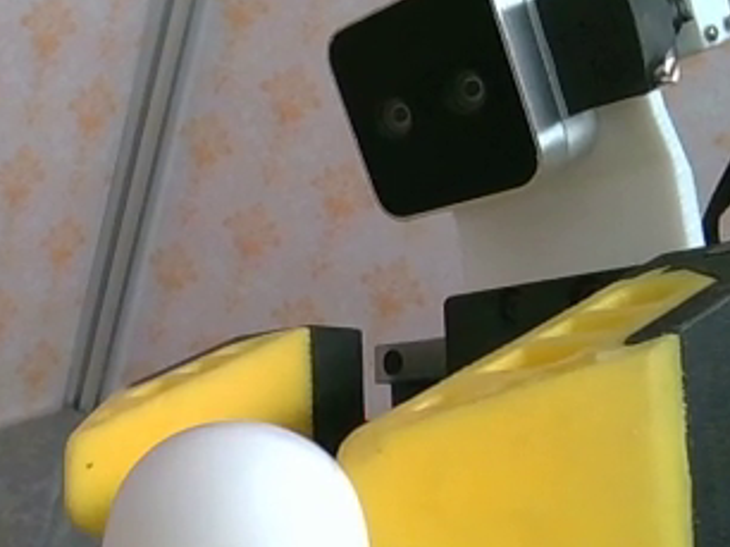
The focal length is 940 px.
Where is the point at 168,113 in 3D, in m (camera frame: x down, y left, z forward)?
(-0.144, 0.180, 0.853)

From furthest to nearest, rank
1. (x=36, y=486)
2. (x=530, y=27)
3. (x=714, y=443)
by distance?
1. (x=36, y=486)
2. (x=530, y=27)
3. (x=714, y=443)

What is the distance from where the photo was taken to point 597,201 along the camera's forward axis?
7.57 inches

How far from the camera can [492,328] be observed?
186mm

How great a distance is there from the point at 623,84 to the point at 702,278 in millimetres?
56

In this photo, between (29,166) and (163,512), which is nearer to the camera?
(163,512)

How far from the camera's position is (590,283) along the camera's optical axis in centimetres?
17.4

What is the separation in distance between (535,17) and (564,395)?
3.78 inches

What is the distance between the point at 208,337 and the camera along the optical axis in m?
0.877

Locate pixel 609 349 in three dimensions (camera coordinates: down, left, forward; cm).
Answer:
(0.9, -2.7, 10.8)

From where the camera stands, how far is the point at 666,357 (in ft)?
0.345

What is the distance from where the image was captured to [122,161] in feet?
2.830

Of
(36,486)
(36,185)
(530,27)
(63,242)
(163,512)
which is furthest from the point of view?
(63,242)

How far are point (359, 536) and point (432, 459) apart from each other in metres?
0.032

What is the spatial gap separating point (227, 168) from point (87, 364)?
244 millimetres

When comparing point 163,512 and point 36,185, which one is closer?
point 163,512

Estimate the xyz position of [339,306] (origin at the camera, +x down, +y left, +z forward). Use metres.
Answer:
(0.030, 0.023, 0.820)

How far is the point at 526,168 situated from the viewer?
0.601 feet

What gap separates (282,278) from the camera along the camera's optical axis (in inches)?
33.04

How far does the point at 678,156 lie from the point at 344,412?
0.263ft

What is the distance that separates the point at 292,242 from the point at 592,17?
26.18 inches

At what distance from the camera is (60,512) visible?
0.705 metres

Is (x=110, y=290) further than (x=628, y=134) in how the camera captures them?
Yes
